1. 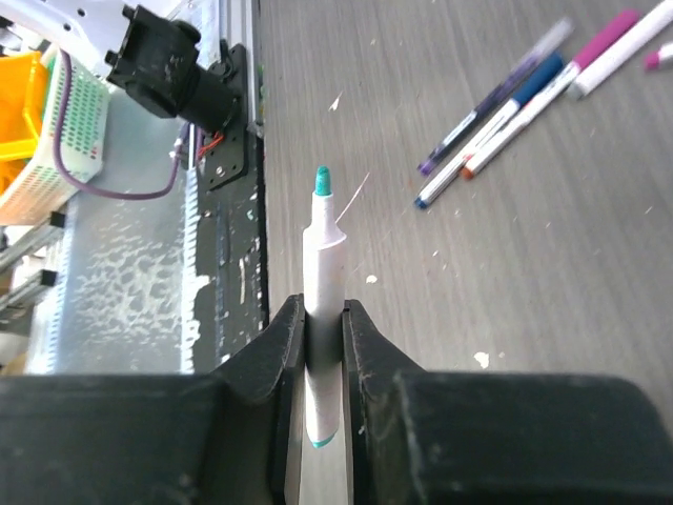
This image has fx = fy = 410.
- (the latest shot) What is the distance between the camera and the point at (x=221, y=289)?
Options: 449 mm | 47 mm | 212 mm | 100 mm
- 449 mm
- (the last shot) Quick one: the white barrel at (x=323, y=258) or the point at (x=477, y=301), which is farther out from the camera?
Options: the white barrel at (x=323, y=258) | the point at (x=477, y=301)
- the point at (x=477, y=301)
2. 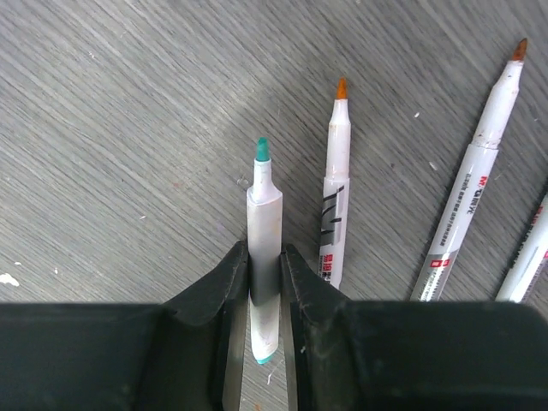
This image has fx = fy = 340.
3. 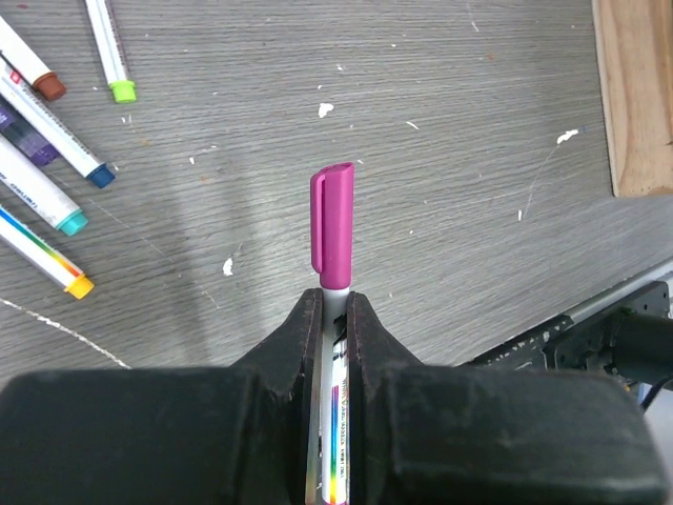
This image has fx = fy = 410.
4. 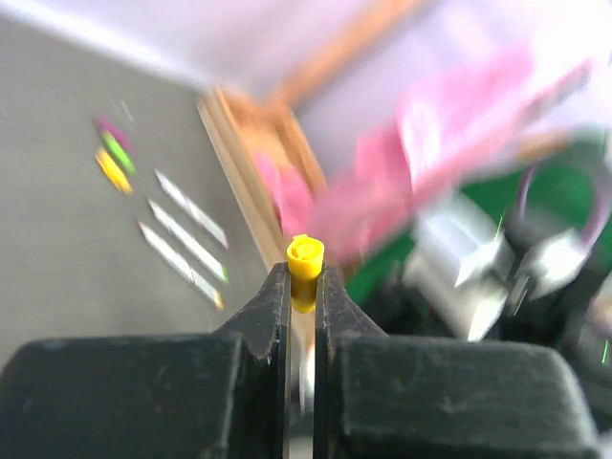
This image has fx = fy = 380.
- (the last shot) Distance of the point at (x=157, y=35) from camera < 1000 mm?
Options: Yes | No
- Yes
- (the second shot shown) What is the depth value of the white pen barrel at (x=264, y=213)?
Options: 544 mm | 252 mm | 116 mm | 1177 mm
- 116 mm
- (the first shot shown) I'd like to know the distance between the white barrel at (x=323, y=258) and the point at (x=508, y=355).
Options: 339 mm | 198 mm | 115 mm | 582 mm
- 198 mm
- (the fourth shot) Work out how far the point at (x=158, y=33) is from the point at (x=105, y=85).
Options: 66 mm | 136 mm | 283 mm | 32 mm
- 136 mm
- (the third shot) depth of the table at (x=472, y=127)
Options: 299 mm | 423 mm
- 299 mm
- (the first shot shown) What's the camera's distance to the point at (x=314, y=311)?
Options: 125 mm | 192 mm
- 125 mm
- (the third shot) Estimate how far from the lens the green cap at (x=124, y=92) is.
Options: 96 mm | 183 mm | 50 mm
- 183 mm
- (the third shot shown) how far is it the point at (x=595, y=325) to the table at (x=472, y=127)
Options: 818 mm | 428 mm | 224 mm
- 224 mm
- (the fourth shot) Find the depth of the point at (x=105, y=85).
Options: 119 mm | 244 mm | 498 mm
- 498 mm
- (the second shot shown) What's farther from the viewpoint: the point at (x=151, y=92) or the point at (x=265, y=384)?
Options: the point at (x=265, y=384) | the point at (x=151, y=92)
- the point at (x=265, y=384)
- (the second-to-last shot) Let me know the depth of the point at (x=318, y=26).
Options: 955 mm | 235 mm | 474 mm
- 235 mm
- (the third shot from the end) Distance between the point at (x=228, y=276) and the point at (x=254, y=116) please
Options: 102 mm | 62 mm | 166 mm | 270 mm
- 62 mm
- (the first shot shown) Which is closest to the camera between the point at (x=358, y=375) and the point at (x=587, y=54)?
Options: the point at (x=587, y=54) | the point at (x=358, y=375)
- the point at (x=358, y=375)
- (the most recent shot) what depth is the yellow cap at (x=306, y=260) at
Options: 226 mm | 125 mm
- 125 mm
